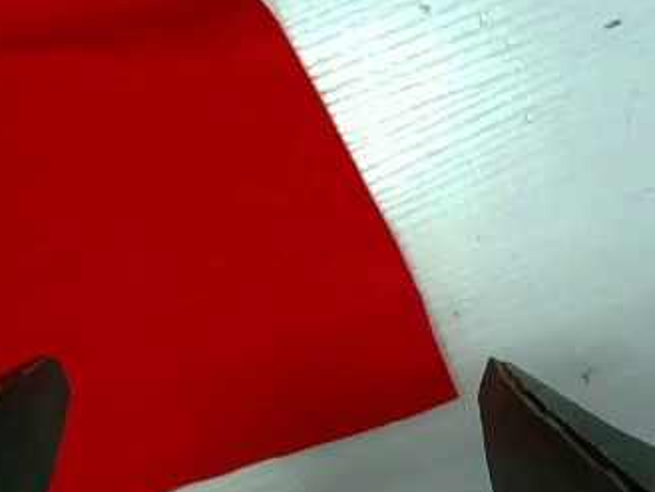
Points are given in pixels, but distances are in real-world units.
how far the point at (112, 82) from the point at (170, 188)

36 millimetres

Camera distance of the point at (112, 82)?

236 millimetres

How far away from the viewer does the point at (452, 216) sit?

224 millimetres

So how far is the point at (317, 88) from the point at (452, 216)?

54 millimetres

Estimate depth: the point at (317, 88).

229 millimetres

